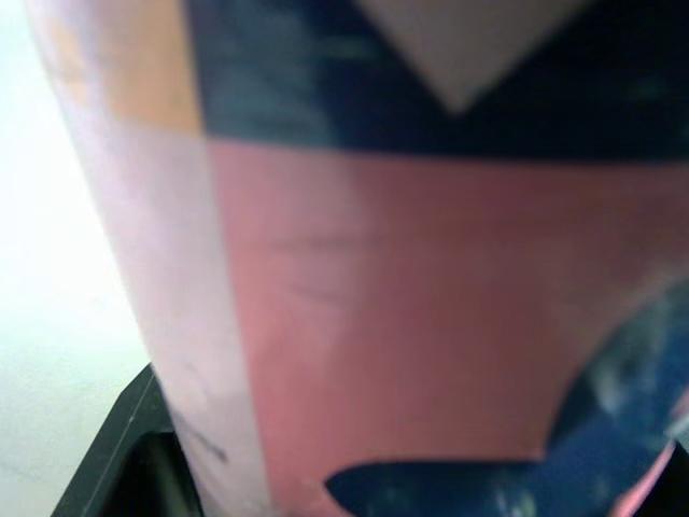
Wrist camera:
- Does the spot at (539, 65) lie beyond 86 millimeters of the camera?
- no
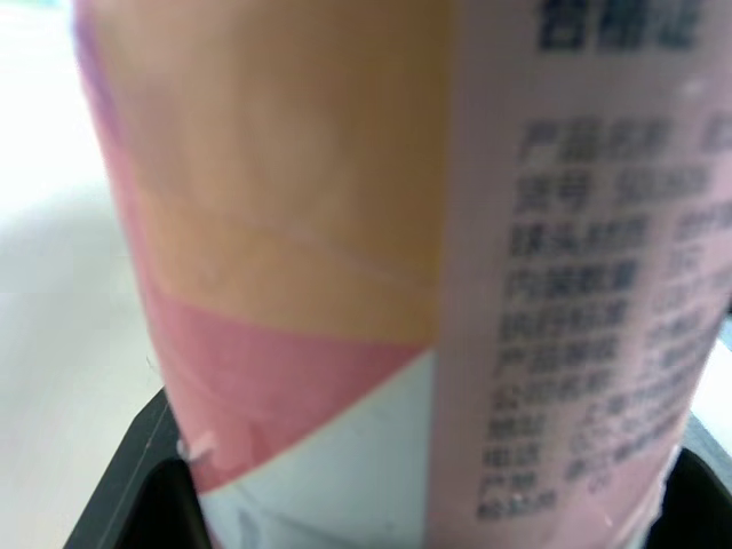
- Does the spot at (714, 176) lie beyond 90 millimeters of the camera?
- no
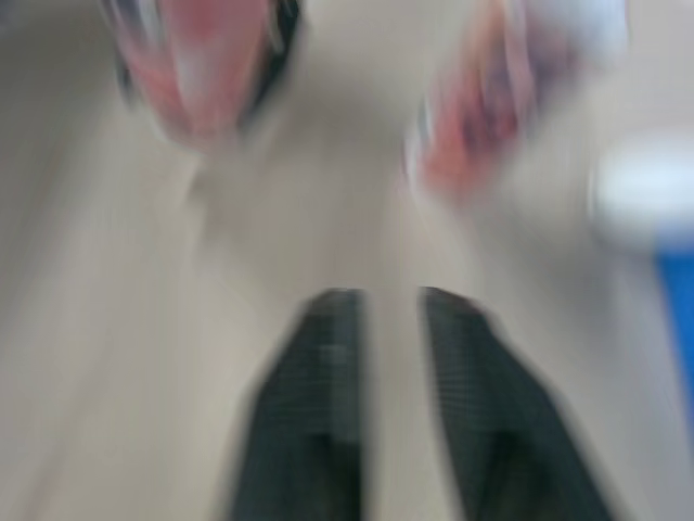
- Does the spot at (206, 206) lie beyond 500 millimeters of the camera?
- no
